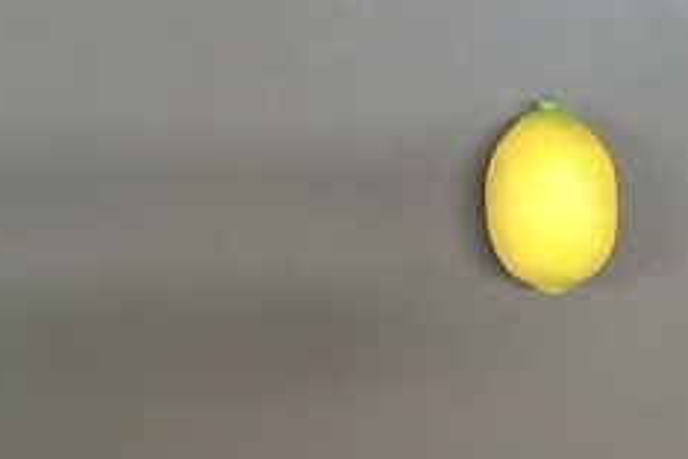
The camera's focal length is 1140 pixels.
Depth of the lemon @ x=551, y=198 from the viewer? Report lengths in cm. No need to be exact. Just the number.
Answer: 53
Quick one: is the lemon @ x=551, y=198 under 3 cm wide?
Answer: No
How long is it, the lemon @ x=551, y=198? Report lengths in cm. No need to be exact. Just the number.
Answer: 9
